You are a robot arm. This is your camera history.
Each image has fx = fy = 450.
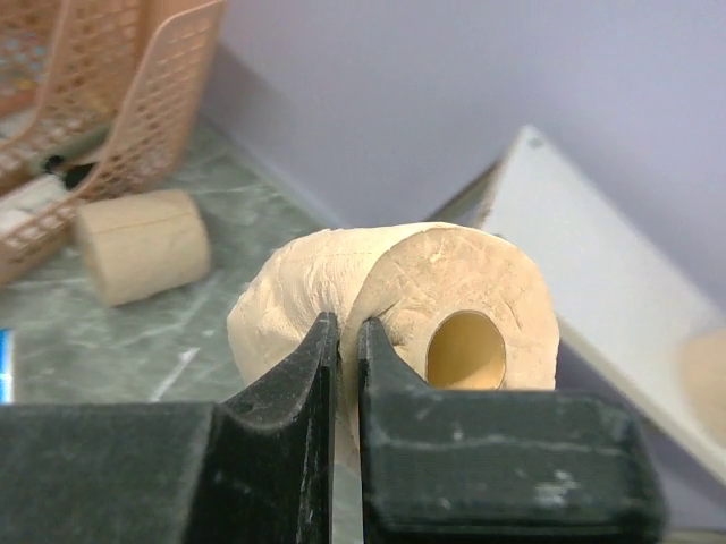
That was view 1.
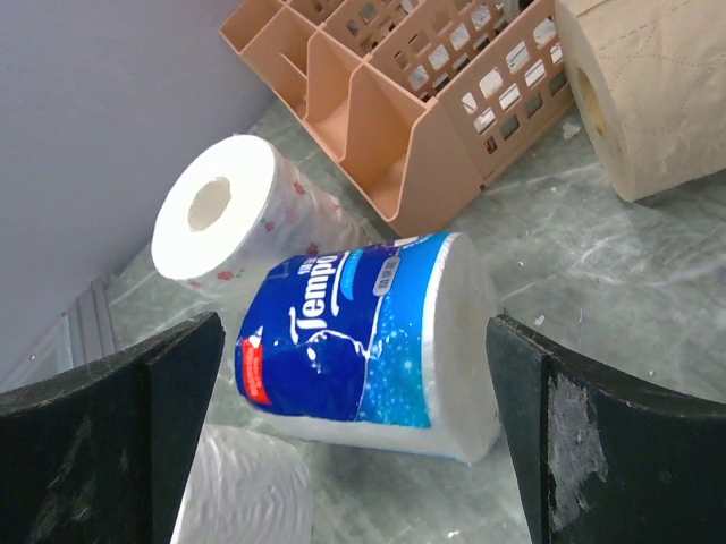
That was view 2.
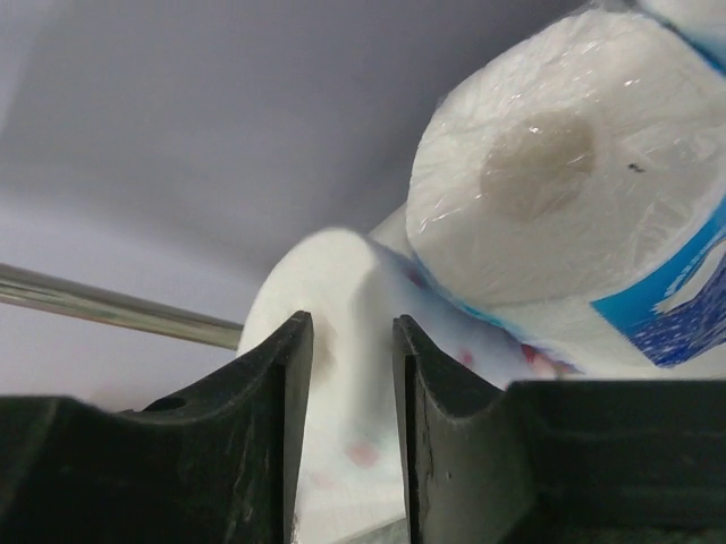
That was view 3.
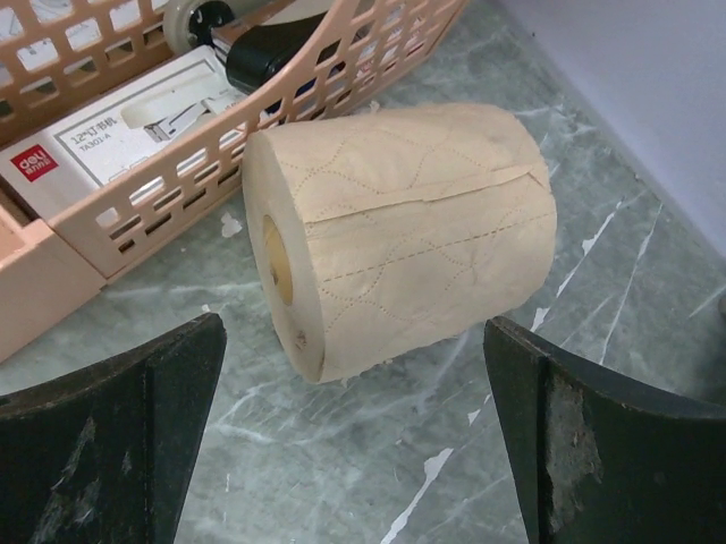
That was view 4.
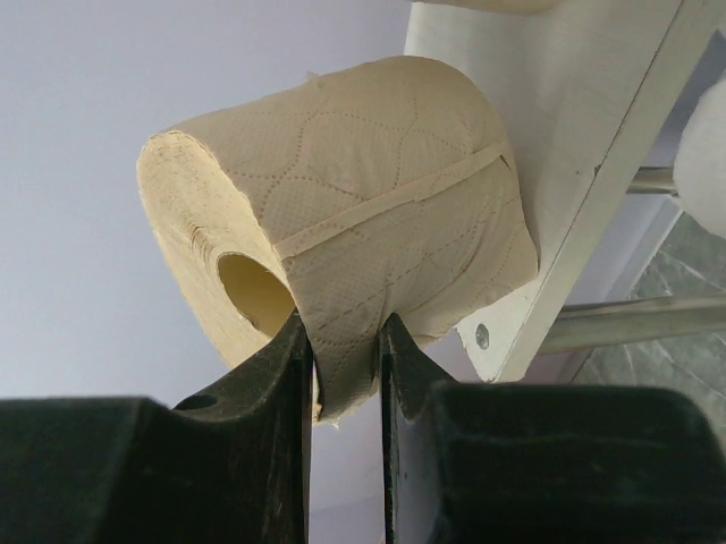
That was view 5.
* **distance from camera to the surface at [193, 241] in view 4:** 23 centimeters
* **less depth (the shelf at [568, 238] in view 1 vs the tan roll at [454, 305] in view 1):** The tan roll
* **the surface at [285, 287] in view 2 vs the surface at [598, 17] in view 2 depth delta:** 5 centimeters
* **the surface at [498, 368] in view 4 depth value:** 14 centimeters
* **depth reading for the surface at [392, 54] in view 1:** 51 centimeters
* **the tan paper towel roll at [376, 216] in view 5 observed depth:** 12 centimeters
